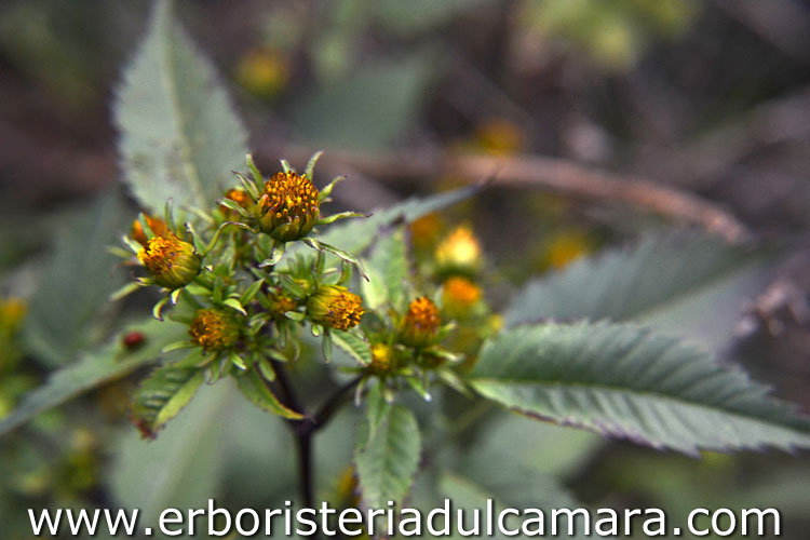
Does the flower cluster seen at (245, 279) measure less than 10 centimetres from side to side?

Yes.

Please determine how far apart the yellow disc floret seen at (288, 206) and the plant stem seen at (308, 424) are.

4.2 centimetres.

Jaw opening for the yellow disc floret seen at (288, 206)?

1.1 centimetres.

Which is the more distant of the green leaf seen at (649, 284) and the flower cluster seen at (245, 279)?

The green leaf.

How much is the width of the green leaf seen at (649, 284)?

1.9 centimetres.

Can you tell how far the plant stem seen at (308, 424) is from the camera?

18.9 centimetres.

